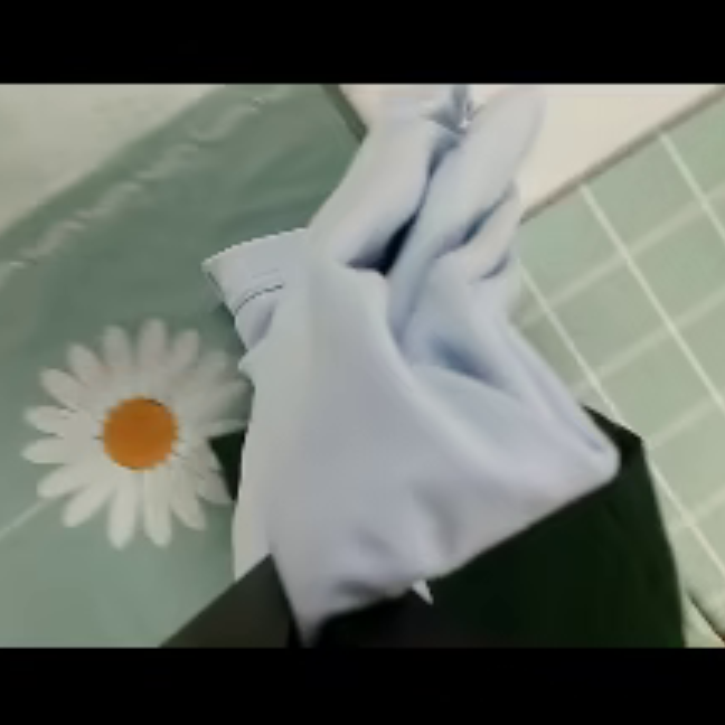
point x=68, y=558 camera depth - 398 millimetres
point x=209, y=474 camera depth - 411 millimetres
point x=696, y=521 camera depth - 448 millimetres
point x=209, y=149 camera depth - 424 millimetres
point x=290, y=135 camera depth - 429 millimetres
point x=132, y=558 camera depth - 403 millimetres
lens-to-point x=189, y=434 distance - 409 millimetres
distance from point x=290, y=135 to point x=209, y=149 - 45 millimetres
